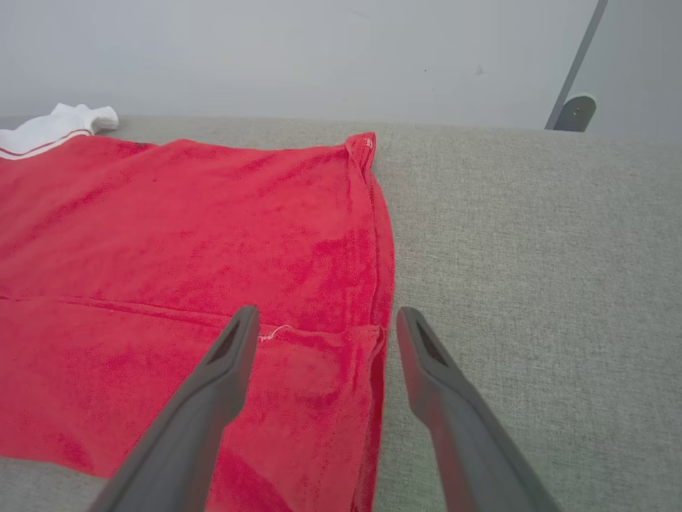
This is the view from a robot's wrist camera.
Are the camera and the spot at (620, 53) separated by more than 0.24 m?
Yes.
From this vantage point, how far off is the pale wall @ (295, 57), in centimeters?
45.6 cm.
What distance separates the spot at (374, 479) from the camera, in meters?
0.145 m.
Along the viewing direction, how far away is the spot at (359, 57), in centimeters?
44.4 cm.
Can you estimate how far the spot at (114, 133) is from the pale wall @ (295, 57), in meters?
0.251 m.
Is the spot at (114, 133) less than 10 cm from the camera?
No.
